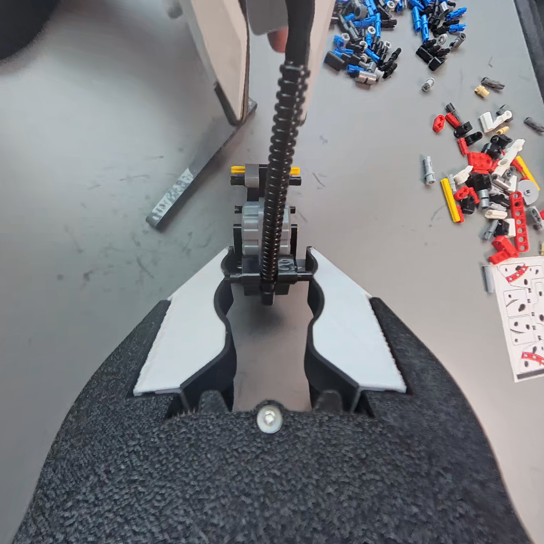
Q: Estimate the distance that separates the spot at (14,455) and the spot at (291,119). (Unit: mm) Leave out the unit.
A: 212
Q: The spot at (493,337) to the spot at (298,366), how far (mm)? Leave out the unit.
A: 178
Q: Tell me how far into the scene the spot at (376,35) sits, measured from the camera. (Unit: mm) Leave out the unit.
A: 202
Q: How far off is the spot at (14,455) from whoever took this picture (mm)? Leave out the unit.
A: 123
Q: Report the depth value at the spot at (291,119). (Unit: mm) Leave out the unit.
A: 73
Q: What distance is there between the spot at (117,383) and the spot at (381,88) (mm)? Leave out the unit.
A: 277
Q: Between the spot at (298,366) and the spot at (381,88), which is nearer the lens?
A: spot at (298,366)
Q: How do the spot at (493,337) and the spot at (117,383) compare, which is closer to the camera?
A: spot at (117,383)
